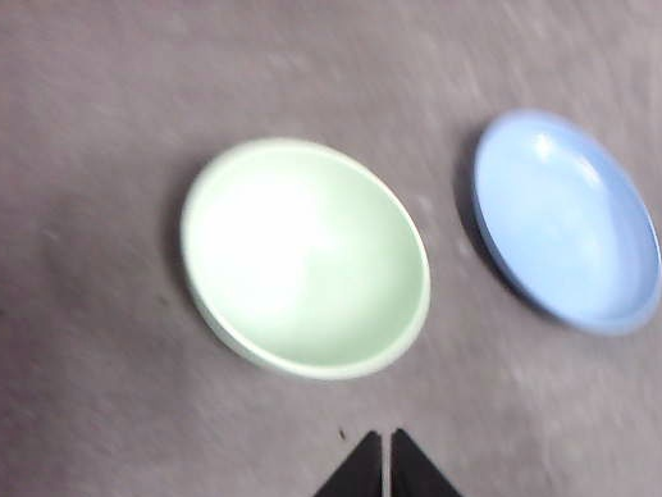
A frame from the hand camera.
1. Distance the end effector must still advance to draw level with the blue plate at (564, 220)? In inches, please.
Around 15.5 inches.
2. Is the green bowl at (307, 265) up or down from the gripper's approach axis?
Down.
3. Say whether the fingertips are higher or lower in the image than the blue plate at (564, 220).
Lower.
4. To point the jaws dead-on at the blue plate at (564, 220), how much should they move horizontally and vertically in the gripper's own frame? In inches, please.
Right 6.0 inches and down 1.4 inches.
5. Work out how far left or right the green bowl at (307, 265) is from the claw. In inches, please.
Left 1.9 inches.
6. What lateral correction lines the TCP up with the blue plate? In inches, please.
Right 6.0 inches.
